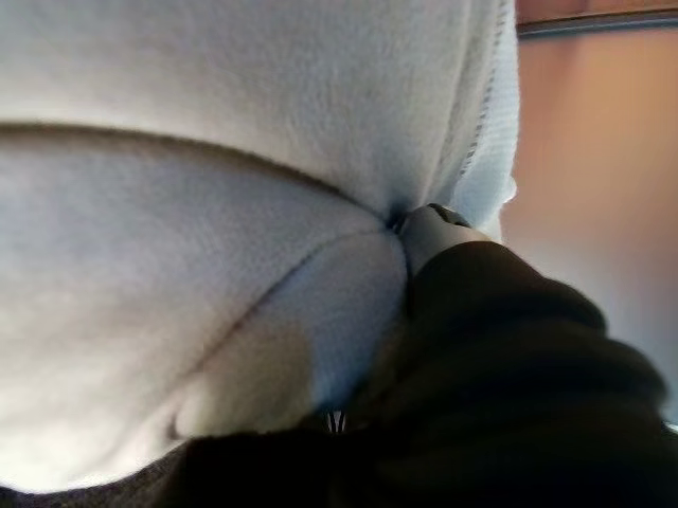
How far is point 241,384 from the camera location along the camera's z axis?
61mm

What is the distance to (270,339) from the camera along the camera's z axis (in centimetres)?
6.1

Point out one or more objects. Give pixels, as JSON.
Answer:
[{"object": "cushion", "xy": [213, 212]}]

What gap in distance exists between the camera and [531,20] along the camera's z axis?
2.178 ft

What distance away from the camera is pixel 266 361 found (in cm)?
6.1

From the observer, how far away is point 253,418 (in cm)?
6.2

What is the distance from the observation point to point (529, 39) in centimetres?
68.4
